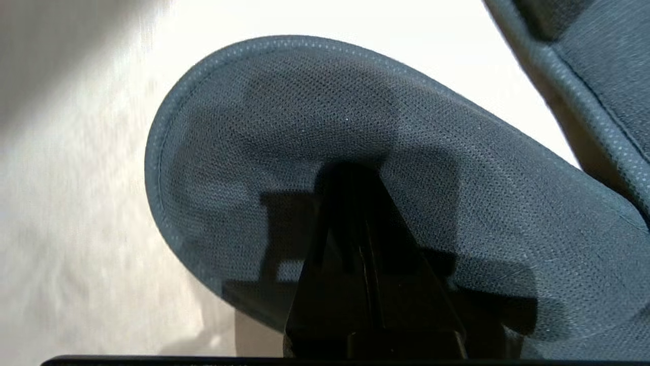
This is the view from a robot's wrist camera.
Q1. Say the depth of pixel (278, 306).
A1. 132 mm.

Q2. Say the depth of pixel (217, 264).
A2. 136 mm.

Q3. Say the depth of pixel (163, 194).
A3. 133 mm.

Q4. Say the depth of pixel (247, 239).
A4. 133 mm.

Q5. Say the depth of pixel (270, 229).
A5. 130 mm.

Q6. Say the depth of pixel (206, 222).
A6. 134 mm.

